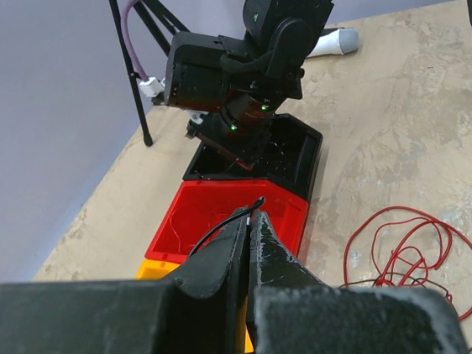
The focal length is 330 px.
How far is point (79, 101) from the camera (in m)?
0.702
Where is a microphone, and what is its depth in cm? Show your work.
Position in the image: (337, 41)
Edge pixels: (332, 28), (334, 53)
Apparent size = √((334 − 332)² + (53 − 28)²) = 25 px
Real size ≈ 4.8 cm
Distance = focal length × real size / apparent size = 330 × 4.8 / 25 = 63.4 cm
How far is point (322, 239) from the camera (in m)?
0.421
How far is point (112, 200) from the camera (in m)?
0.645
